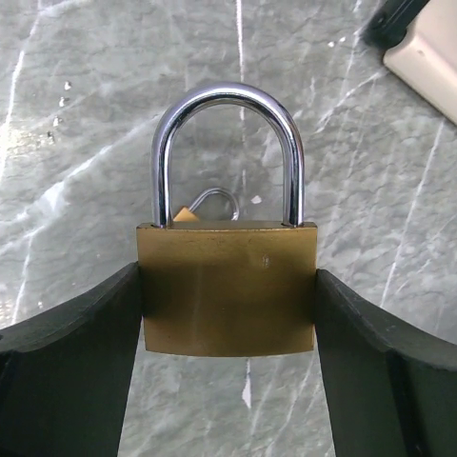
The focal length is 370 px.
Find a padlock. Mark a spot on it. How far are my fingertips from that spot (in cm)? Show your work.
Where the fingertips would meet: at (232, 275), depth ≈ 14.9 cm
Padlock: at (228, 285), depth ≈ 13.5 cm
Forward = object depth − fingertip depth = 13.5 − 14.9 = -1.4 cm
Right of the fingertips ≈ -0.1 cm
Down from the fingertips ≈ 0.2 cm
Total distance = √(forward² + right² + down²) = √((-1.4)² + (-0.1)² + 0.2²) = 1.4 cm
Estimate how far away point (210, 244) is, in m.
0.132
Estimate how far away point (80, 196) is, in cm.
20.6
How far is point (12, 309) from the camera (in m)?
0.200
